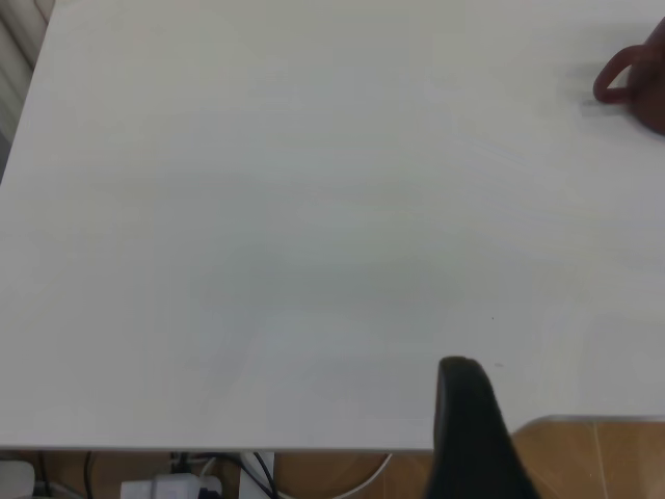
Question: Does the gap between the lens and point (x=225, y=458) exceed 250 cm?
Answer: no

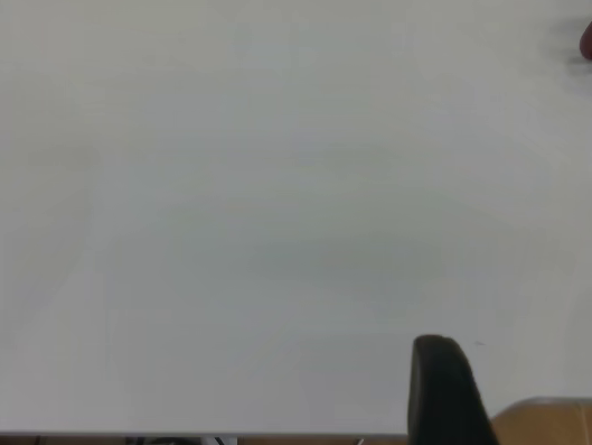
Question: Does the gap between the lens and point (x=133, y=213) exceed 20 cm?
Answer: yes

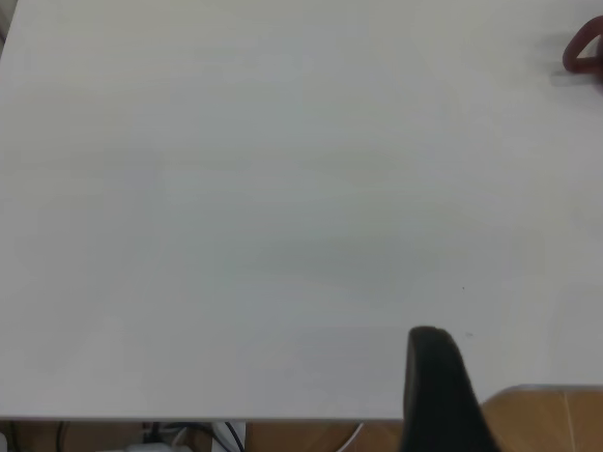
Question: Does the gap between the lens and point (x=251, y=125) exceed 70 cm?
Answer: no

